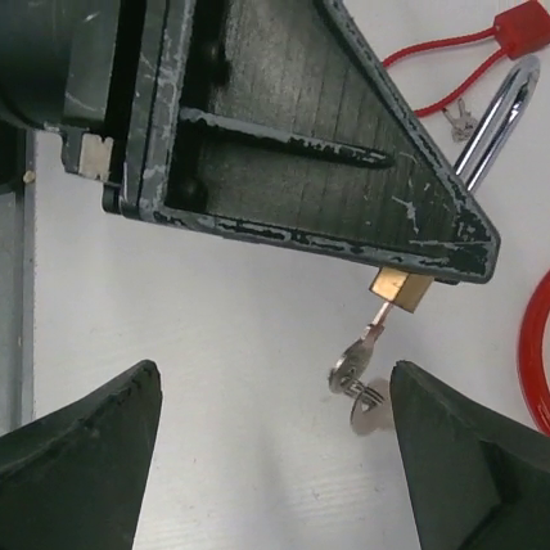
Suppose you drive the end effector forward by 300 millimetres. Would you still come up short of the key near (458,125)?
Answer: no
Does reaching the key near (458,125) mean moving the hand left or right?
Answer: Should be right.
